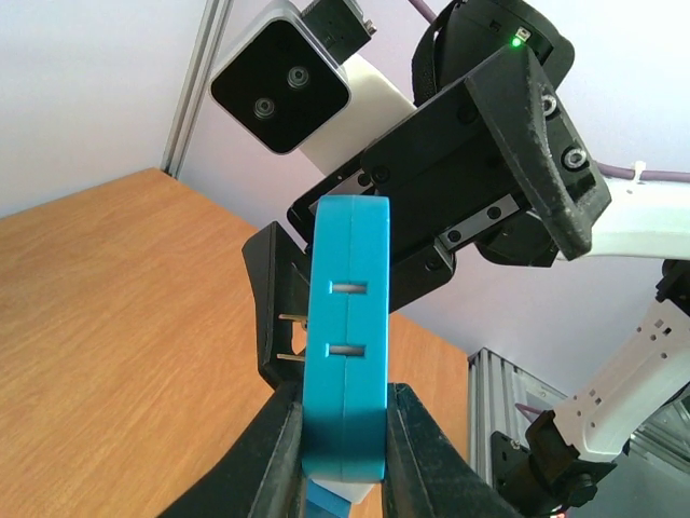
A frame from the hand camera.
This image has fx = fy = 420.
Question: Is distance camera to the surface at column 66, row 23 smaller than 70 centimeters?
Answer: Yes.

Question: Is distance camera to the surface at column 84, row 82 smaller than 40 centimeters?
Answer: No.

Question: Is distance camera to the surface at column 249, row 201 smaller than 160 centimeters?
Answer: Yes.

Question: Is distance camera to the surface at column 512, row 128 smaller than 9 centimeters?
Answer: No.

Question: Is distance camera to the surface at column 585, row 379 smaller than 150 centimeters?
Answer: Yes.

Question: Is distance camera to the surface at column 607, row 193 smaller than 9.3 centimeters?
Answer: No.

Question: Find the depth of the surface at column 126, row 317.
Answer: 51.2 centimeters.

